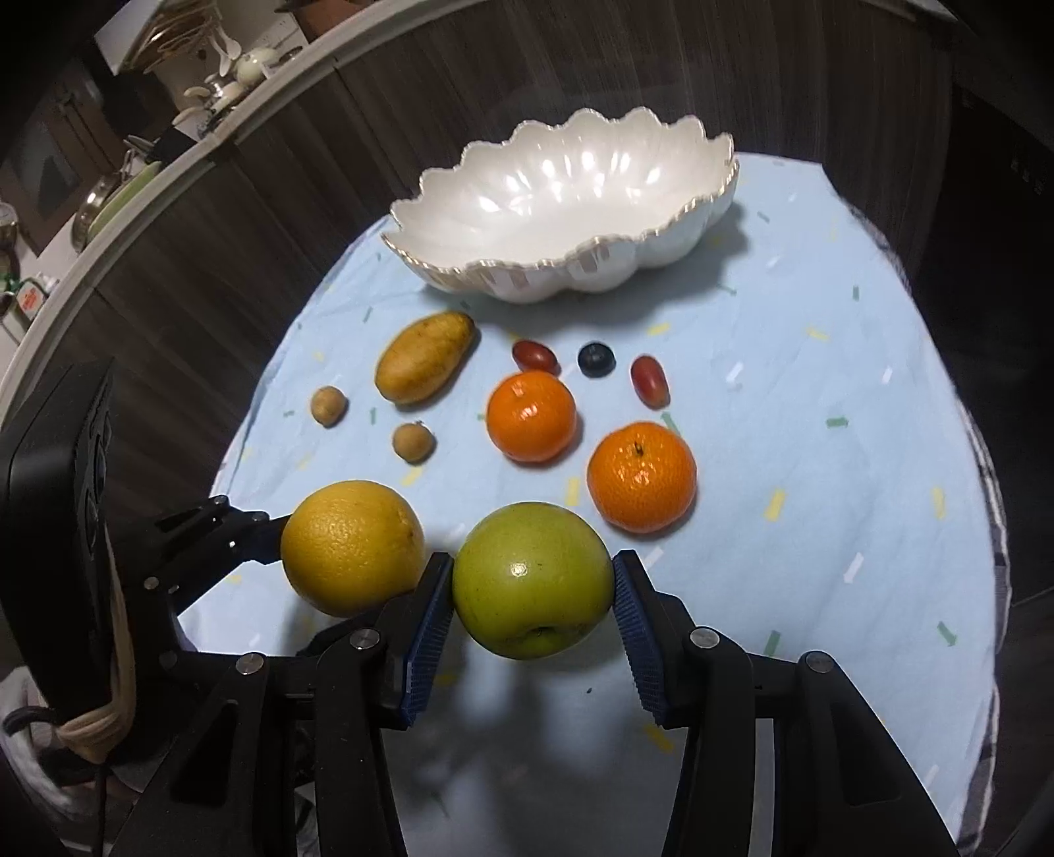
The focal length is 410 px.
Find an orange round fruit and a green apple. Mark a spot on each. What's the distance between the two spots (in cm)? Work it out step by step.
Orange round fruit: at (642, 468), depth ≈ 15.4 cm
Green apple: at (532, 569), depth ≈ 10.1 cm
Gap across the image ≈ 4.9 cm
Depth gap = 15.4 - 10.1 = 5.3 cm
Distance = sqrt(gap across the image^2 + depth gap^2) = sqrt(4.9^2 + 5.3^2) = 7.2 cm
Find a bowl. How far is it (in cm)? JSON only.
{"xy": [580, 204], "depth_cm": 33.1}
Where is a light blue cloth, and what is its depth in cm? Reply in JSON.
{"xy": [814, 394], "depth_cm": 17.5}
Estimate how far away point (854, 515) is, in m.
0.142
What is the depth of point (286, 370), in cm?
33.6
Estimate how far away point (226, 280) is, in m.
0.646
